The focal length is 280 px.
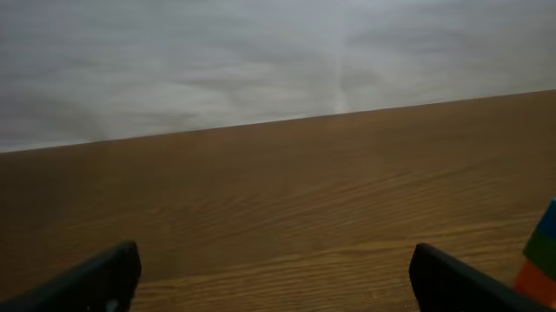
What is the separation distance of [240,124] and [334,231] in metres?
0.38

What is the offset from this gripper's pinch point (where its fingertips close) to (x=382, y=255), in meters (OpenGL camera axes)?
(0.121, -0.072, -0.209)

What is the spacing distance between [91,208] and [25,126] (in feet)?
1.07

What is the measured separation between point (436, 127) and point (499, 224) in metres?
0.28

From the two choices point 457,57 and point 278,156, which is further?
point 457,57

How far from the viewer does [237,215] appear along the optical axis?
1.239ft

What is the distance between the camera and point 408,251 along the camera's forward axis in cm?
30.8

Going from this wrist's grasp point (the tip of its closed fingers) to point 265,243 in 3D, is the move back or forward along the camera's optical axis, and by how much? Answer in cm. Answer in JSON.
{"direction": "forward", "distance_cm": 23.5}

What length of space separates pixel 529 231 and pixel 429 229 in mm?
109

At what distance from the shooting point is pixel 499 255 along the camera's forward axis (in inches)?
11.66

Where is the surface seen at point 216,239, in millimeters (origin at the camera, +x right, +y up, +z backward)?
(-67, -101, -341)

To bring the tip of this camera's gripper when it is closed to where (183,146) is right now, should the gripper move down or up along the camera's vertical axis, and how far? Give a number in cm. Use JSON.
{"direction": "up", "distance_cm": 5.7}

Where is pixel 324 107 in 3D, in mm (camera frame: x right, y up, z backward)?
(123, 114, -656)

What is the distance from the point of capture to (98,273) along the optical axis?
0.08 meters

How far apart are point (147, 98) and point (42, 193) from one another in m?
0.25

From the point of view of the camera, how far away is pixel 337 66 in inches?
24.14

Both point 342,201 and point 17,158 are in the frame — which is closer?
point 342,201

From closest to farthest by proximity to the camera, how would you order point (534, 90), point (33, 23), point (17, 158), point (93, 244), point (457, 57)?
point (93, 244), point (33, 23), point (17, 158), point (457, 57), point (534, 90)

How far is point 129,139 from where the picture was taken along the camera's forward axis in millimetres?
612

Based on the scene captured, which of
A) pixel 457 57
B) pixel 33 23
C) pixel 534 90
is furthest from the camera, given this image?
pixel 534 90

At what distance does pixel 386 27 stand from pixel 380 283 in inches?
20.60

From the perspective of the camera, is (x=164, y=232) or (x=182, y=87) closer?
(x=164, y=232)

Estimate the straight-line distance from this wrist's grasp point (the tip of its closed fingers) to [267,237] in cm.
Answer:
25.1

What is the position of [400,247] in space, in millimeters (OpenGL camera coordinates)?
(145, -102, -314)

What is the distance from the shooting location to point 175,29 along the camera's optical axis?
20.98 inches

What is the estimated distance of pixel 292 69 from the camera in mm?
602

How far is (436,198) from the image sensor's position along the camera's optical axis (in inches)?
15.04
